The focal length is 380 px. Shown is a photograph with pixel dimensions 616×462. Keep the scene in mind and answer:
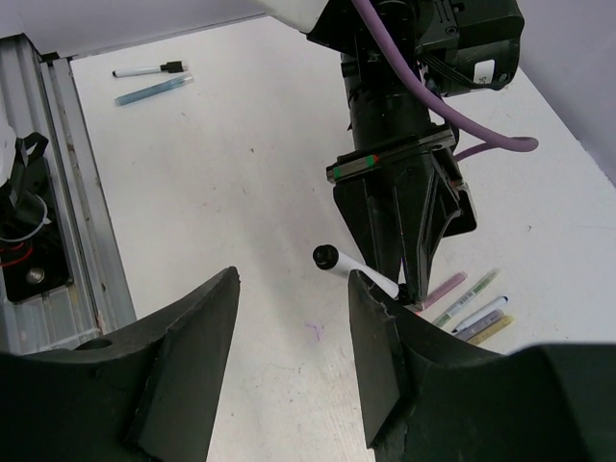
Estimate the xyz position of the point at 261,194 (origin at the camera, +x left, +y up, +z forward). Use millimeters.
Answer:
(64, 57, 517)

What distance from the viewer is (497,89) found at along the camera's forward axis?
0.282 m

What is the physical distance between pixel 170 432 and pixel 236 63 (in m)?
0.619

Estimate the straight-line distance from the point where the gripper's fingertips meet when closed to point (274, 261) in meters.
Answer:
0.335

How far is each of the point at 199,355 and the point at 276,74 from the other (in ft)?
1.900

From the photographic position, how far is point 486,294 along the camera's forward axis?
0.488 m

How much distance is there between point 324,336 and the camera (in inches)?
17.78

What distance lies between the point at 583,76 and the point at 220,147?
0.562 meters

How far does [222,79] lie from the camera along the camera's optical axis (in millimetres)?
587

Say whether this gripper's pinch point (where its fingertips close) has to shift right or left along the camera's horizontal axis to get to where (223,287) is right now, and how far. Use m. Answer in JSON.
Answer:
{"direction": "left", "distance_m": 0.022}

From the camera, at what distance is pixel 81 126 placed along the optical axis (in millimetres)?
540

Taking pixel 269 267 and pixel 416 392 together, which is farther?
pixel 269 267

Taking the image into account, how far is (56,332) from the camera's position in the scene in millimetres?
432

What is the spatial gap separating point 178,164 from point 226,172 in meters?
0.068

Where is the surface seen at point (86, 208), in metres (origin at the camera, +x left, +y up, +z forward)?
(0.294, 0.037, 0.495)

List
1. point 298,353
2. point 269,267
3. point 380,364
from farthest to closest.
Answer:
point 269,267, point 298,353, point 380,364

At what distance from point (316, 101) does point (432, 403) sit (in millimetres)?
579

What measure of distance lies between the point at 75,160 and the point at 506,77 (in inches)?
21.00

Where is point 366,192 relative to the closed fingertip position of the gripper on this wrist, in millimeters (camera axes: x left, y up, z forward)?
(-40, 43, 73)

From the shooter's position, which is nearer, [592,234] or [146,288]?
[146,288]

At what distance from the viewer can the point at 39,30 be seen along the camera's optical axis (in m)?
0.583

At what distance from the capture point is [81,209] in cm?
49.4

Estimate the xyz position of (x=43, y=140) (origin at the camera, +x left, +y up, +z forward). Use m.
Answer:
(0.335, 0.122, 0.473)

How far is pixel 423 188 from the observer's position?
0.677 feet

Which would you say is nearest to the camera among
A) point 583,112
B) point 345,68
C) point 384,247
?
point 384,247

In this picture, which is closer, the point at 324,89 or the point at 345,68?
the point at 345,68

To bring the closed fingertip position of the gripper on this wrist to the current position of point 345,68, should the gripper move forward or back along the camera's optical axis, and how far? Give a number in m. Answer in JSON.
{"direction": "forward", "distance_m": 0.125}
